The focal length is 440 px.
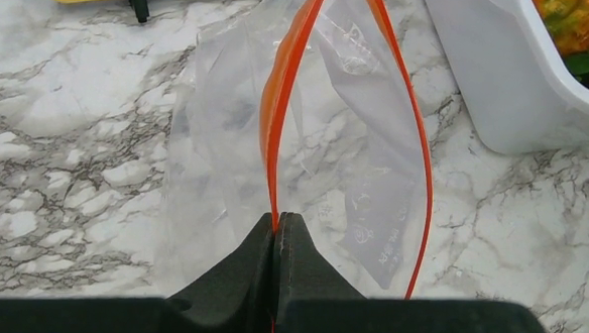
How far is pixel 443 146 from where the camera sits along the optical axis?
45.2 centimetres

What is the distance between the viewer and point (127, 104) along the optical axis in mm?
411

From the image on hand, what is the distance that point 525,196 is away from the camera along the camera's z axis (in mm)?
445

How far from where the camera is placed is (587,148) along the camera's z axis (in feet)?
1.59

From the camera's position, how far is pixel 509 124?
1.330 ft

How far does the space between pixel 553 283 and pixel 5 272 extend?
479 mm

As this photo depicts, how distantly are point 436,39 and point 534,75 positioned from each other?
178 millimetres

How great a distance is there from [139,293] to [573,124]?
15.24 inches

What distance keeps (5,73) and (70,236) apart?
0.564 ft

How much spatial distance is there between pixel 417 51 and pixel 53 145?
1.261 feet

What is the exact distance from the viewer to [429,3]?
0.51 meters

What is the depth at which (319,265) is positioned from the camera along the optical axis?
0.10m

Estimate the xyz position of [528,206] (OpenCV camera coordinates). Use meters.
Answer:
(0.240, 0.041, 0.441)

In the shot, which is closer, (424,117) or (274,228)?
(274,228)

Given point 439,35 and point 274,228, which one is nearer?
point 274,228

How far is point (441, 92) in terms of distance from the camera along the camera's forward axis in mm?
478

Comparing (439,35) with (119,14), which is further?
(439,35)

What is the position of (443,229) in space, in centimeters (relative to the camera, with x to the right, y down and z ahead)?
(14.2, 6.0, 41.5)

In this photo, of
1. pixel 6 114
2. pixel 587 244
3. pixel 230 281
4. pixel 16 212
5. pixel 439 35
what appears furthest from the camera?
pixel 439 35

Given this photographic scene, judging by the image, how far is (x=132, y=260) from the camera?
1.174 ft

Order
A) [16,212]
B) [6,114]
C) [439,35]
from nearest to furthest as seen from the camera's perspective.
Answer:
[16,212] → [6,114] → [439,35]

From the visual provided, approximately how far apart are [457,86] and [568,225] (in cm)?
18.5

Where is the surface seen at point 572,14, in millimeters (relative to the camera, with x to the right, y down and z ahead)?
(229, -125, 353)
